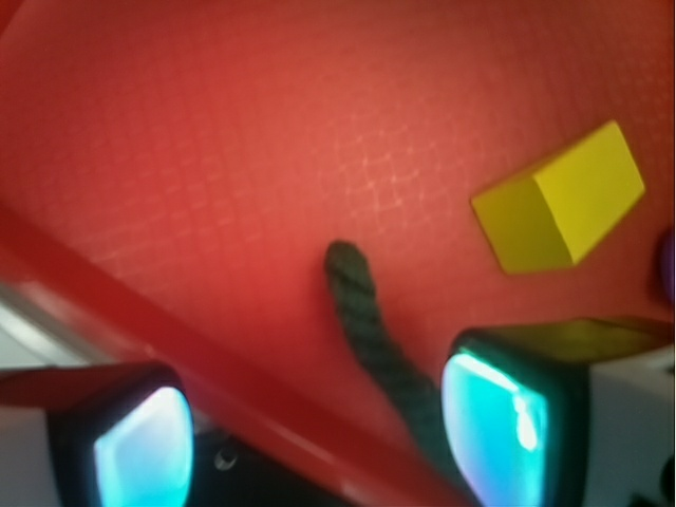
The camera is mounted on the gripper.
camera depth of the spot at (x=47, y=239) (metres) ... 0.123
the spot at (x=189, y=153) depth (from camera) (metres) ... 0.124
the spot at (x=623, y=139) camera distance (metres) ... 0.115
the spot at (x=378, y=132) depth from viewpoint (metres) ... 0.123
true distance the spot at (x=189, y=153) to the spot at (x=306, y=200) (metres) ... 0.045
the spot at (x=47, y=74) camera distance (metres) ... 0.123
